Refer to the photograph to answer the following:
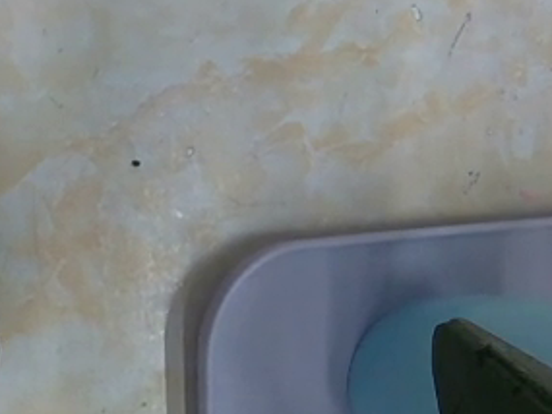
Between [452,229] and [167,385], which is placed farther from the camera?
[452,229]

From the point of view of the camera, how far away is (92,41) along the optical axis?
21.9cm

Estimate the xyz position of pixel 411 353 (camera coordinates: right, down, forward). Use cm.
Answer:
(4.4, 4.9, 25.3)

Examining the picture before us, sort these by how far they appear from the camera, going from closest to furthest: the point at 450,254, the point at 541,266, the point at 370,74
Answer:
1. the point at 370,74
2. the point at 450,254
3. the point at 541,266

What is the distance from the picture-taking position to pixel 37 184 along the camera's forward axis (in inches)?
8.39

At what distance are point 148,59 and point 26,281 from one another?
0.076 m

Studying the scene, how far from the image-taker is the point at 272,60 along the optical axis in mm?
251

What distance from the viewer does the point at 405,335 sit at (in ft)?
0.856

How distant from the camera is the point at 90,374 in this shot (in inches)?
8.88

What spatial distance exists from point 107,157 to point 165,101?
0.025 metres

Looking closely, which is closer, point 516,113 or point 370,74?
point 370,74

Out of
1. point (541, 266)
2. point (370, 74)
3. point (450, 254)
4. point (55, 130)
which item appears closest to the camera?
point (55, 130)

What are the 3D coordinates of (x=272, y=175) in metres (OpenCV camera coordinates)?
(-0.002, -0.010, 0.254)

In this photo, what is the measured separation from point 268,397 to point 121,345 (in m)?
0.057

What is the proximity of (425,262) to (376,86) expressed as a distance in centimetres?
6.8

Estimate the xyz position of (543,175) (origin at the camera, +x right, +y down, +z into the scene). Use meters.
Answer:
(0.109, -0.013, 0.322)

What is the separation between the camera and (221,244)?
0.246m

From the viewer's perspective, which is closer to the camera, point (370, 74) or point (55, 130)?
point (55, 130)

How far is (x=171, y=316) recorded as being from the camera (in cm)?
23.9

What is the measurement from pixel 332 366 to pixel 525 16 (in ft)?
0.519

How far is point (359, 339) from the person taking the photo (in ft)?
0.907

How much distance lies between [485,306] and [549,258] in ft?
0.291

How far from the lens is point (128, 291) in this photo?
0.755ft
